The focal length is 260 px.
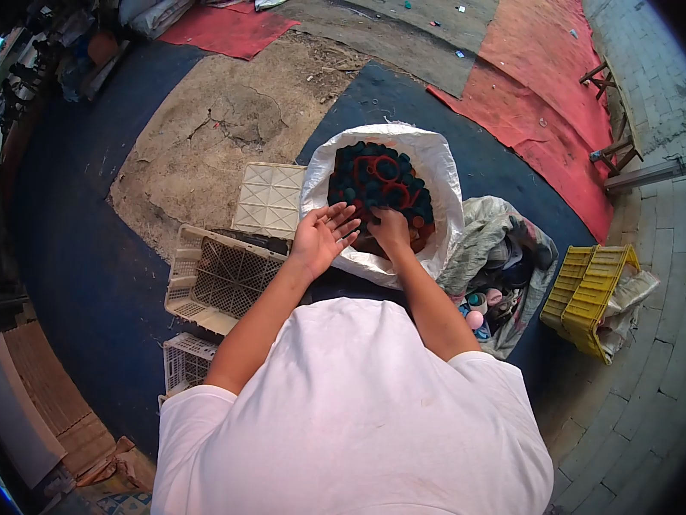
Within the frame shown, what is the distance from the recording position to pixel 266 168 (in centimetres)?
113.8

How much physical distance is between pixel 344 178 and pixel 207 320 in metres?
0.722

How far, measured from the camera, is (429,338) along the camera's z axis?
1.399 ft

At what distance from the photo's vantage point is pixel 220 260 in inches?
40.21

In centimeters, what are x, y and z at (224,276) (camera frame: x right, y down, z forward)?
(-49.4, 7.9, 102.0)

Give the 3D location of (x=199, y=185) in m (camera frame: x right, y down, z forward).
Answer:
(-0.907, -0.456, 1.447)

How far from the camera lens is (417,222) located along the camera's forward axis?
2.276ft

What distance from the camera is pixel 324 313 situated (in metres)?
0.392

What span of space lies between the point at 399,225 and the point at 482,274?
42.0 centimetres

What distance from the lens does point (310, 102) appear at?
1438mm

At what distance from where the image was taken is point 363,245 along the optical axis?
68.4 cm

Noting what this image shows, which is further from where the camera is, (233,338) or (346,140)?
(346,140)

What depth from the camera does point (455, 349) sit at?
376 mm

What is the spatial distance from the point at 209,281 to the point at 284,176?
578mm

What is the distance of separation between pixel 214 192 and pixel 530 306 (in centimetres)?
170.1

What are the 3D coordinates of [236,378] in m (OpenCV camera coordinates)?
(-0.168, 0.192, 0.362)

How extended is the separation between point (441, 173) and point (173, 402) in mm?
644

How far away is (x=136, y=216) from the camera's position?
145.3cm

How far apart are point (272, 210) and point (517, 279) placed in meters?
1.052

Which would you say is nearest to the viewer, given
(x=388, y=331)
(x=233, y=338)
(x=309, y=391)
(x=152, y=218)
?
(x=309, y=391)

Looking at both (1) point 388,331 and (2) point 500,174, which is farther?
(2) point 500,174

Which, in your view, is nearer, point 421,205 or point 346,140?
point 346,140

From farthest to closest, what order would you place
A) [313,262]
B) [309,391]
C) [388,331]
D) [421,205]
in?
[421,205], [313,262], [388,331], [309,391]
